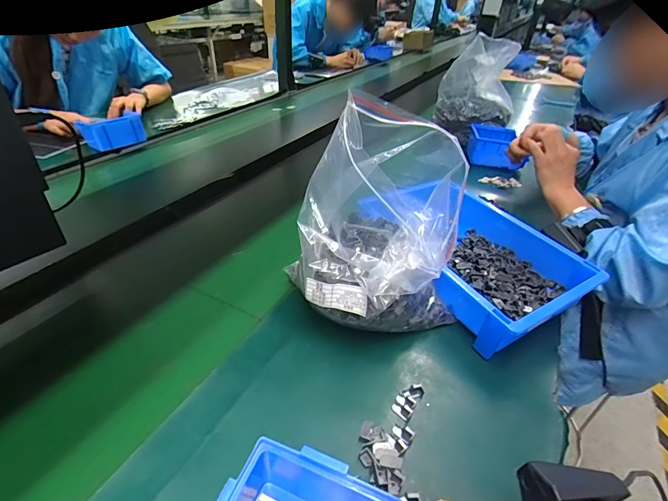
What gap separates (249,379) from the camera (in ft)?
1.300

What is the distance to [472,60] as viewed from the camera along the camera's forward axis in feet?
2.964

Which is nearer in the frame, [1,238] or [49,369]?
[1,238]

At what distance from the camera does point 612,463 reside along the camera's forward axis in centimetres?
114.6

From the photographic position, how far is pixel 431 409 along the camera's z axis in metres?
0.389

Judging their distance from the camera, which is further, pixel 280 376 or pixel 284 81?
pixel 284 81

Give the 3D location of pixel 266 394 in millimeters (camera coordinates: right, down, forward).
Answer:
(-72, 153, 386)

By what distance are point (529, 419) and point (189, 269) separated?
0.571 m

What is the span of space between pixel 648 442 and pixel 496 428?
116.9 cm

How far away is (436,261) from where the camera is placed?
1.349ft

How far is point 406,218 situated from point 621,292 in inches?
14.33

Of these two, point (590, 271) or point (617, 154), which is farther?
point (617, 154)

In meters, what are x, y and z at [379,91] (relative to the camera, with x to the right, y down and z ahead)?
(0.305, -1.065, 2.423)

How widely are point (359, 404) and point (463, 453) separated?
0.111 m

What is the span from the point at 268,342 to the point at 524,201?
0.631 meters

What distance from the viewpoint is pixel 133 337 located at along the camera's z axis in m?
0.460

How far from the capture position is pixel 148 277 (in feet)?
2.031

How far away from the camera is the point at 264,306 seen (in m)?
0.494

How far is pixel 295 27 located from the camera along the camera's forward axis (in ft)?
5.842

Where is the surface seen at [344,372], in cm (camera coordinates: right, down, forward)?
(1.2, 13.8, 40.8)

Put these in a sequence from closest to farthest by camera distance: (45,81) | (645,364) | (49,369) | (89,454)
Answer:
(89,454) → (49,369) → (645,364) → (45,81)

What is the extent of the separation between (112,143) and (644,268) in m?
1.083

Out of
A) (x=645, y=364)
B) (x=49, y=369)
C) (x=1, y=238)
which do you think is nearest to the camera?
(x=1, y=238)
